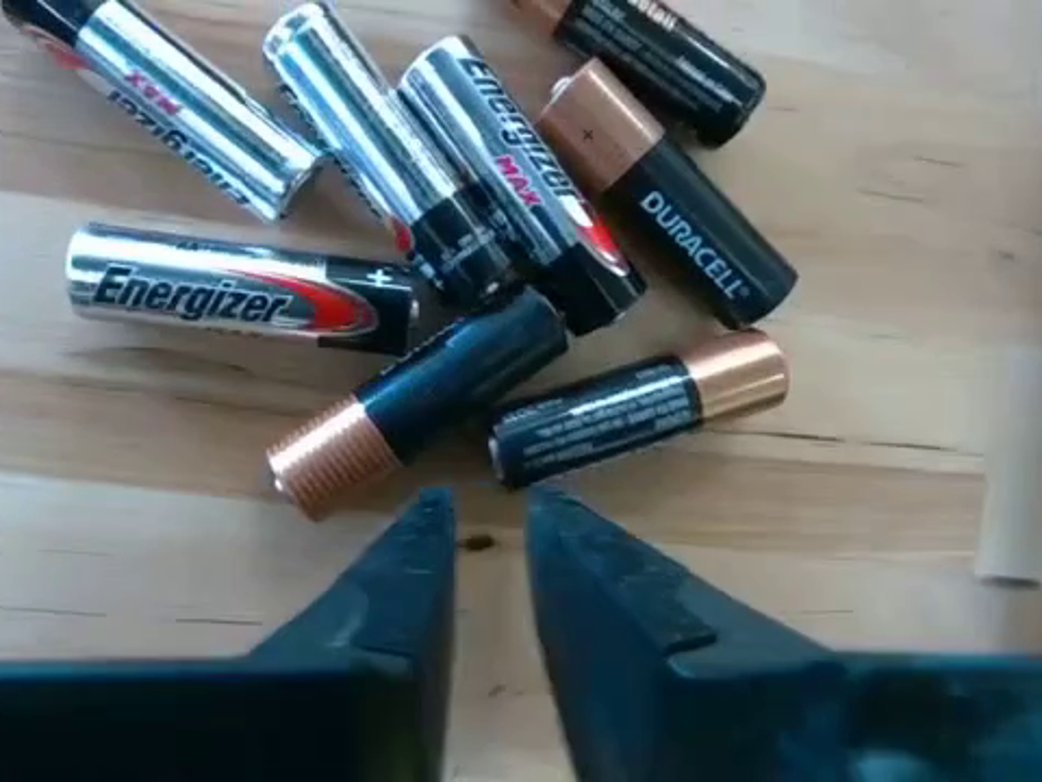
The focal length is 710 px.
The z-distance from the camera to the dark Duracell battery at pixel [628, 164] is 11.0 cm.
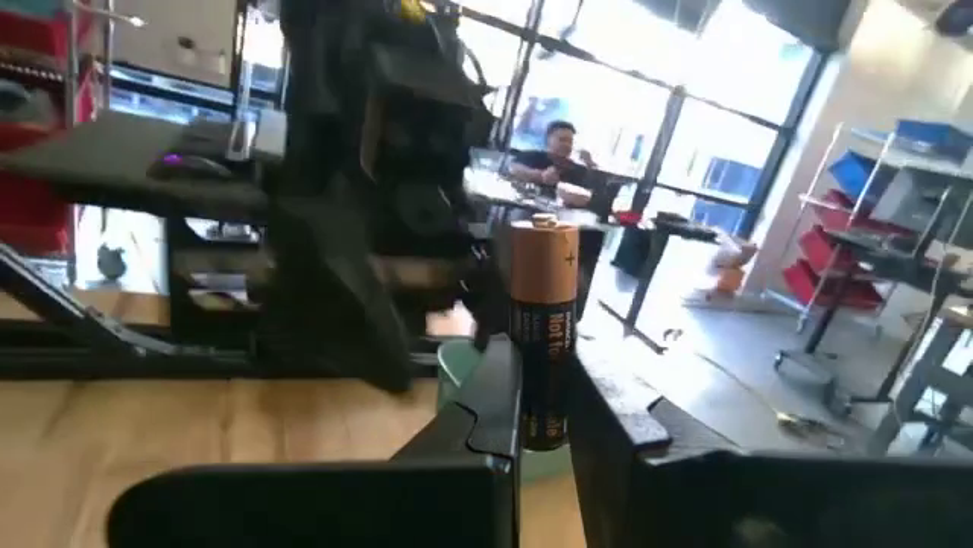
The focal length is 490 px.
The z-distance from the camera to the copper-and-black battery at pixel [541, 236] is 9.2 cm.
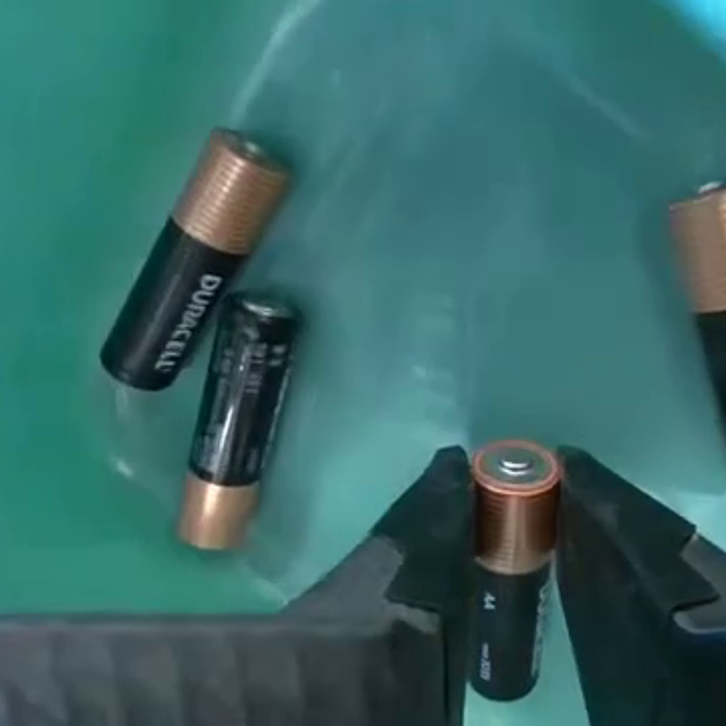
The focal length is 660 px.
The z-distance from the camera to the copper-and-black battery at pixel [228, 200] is 10.2 cm.
